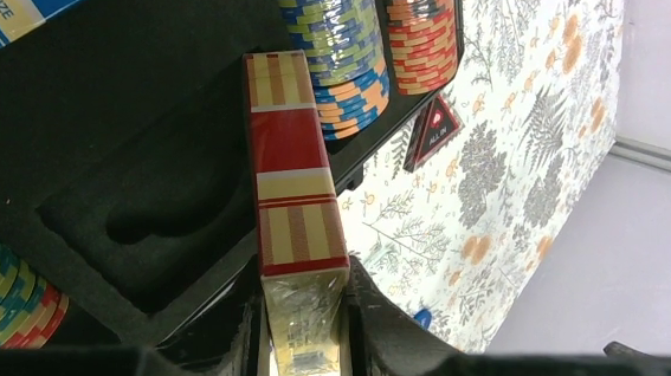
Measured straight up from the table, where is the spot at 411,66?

Its height is 2.3 in.

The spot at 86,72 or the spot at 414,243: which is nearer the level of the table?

The spot at 414,243 is lower.

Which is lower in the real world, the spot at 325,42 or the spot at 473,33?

It's the spot at 473,33.

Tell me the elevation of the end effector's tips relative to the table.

I'd estimate 4.1 in.

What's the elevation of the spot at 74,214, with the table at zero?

Its height is 1.9 in.

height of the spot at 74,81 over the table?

It's 2.1 in up.

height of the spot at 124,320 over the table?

It's 2.1 in up.

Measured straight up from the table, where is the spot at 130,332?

Its height is 2.1 in.

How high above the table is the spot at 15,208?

It's 2.1 in up.

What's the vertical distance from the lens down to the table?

The camera is at 7.5 in.

